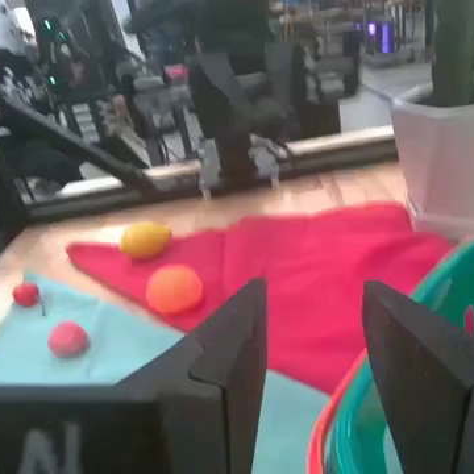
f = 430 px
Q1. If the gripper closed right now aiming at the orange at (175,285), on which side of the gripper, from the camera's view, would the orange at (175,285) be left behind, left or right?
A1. left

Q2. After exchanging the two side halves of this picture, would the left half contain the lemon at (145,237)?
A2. no

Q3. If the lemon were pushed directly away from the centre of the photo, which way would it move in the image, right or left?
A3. left

